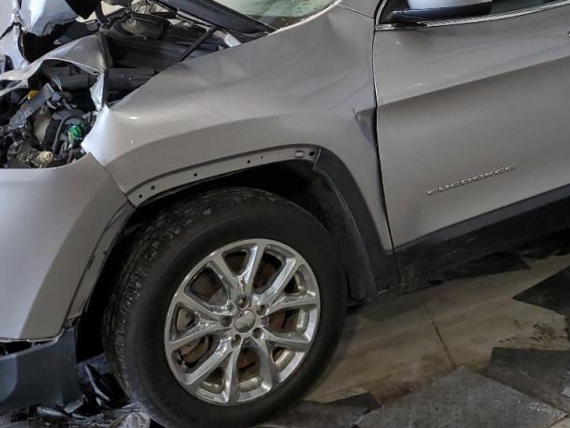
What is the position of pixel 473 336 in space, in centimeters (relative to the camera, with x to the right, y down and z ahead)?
(68, 44, 310)

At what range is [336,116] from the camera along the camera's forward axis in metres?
2.52

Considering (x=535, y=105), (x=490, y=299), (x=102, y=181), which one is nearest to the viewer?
(x=102, y=181)

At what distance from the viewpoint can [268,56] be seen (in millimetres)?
2496

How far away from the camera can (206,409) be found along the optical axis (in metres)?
2.56

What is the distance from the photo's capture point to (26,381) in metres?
2.38

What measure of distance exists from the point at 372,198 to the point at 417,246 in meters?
0.24

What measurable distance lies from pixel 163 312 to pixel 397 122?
2.90 ft

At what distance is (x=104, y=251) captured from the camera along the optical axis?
7.67ft

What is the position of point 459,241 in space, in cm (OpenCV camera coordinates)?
(58, 9, 282)

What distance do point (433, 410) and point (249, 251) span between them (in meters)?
0.76

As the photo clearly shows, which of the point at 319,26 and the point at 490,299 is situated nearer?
the point at 319,26

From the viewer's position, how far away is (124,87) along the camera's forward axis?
93.7 inches

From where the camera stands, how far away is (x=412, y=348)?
3076 millimetres

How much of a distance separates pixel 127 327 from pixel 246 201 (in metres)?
0.47

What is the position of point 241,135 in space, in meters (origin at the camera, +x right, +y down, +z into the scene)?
(-0.12, -0.22, 2.41)

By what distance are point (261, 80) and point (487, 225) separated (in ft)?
3.05

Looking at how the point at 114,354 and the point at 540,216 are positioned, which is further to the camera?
the point at 540,216

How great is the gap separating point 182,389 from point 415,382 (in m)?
0.79

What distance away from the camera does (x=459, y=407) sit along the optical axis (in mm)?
2672

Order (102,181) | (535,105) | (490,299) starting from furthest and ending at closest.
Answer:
1. (490,299)
2. (535,105)
3. (102,181)

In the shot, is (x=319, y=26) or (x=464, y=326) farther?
(x=464, y=326)

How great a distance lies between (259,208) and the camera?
97.8 inches
